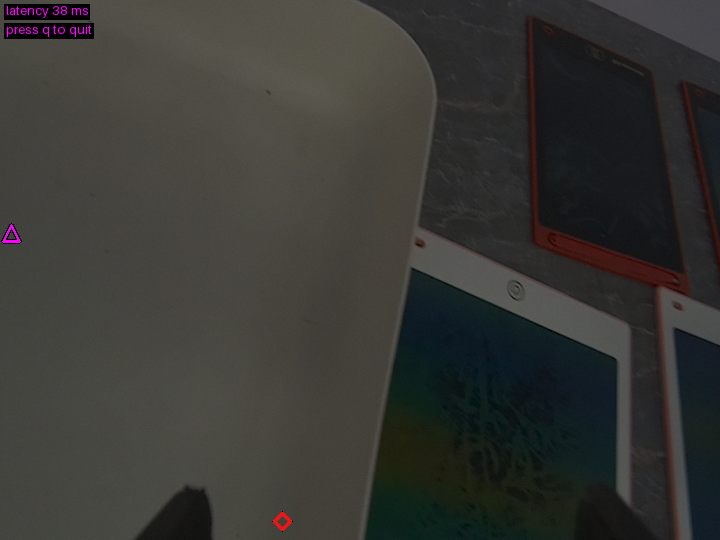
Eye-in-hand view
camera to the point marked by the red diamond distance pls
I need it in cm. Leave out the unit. 28.4
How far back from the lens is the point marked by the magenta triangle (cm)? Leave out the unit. 28.2
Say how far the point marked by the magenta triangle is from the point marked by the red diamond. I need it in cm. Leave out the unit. 18.7
